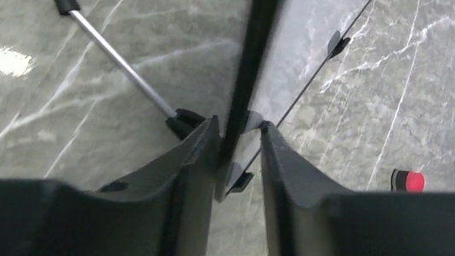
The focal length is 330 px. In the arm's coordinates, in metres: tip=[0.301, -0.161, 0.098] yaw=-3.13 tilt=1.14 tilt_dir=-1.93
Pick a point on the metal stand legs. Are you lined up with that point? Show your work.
Metal stand legs: at (116, 55)
Spot straight below the gripper: (161, 128)
Offset right in the picture: about -0.031 m
Offset up in the picture: about 0.044 m
Picture right, in the arm's axes = (cos(yaw), sin(yaw)) = (cos(-3.13), sin(-3.13)) = (-1.000, -0.012)
Picture up, in the arm's axes = (-sin(yaw), cos(yaw)) = (0.012, -1.000)
Move = offset right * picture right + offset up * picture up = -0.031 * (-1.000, -0.012) + 0.044 * (0.012, -1.000) = (0.032, -0.044) m
New position = tip + move = (0.301, -0.161) + (0.032, -0.044) = (0.333, -0.205) m
Length of the move = sqrt(0.032^2 + (-0.044)^2) = 0.054 m
Lined up (within 0.02 m)? 0.054 >= 0.02, so no
